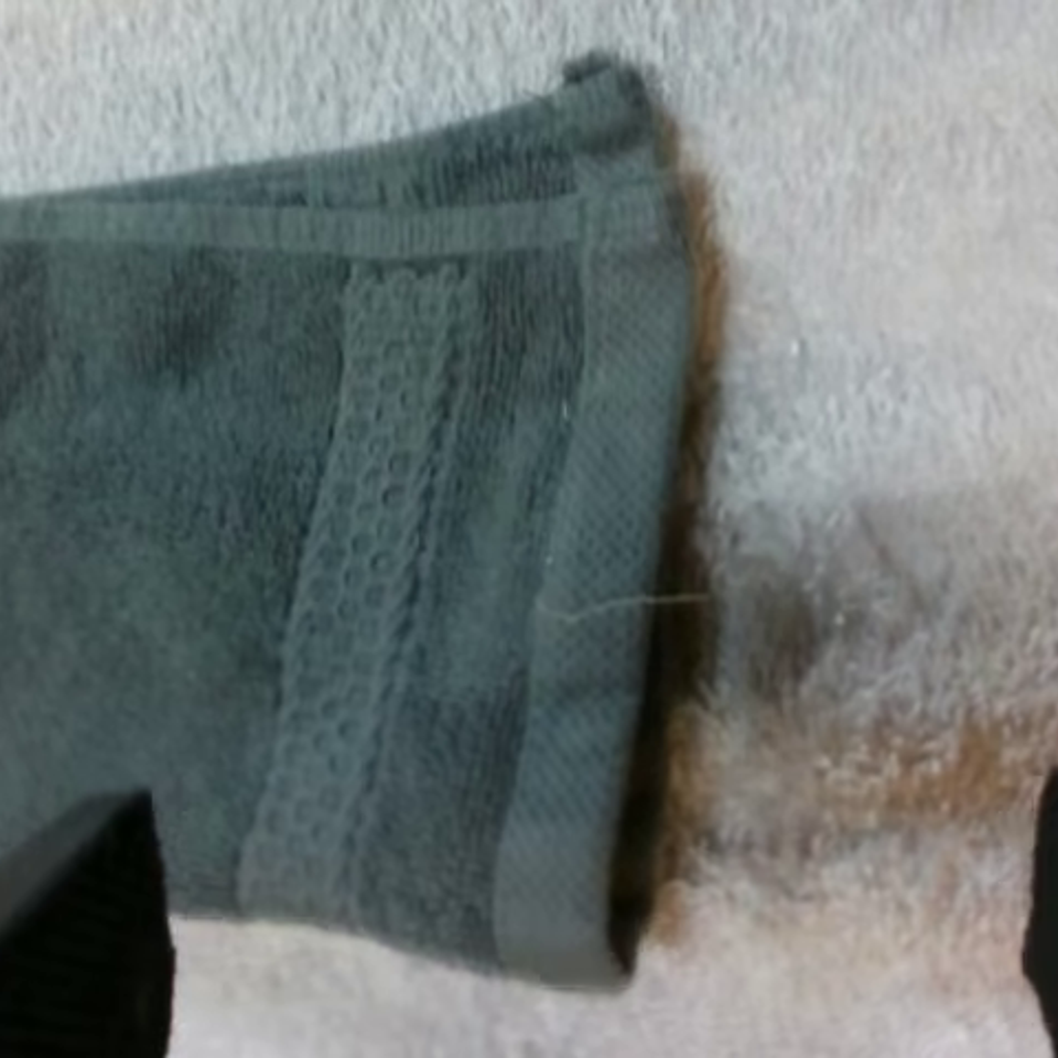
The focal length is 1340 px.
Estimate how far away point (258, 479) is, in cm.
26.5
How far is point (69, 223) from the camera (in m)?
0.292
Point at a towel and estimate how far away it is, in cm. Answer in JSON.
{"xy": [232, 490], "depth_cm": 26.8}
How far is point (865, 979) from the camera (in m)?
0.212
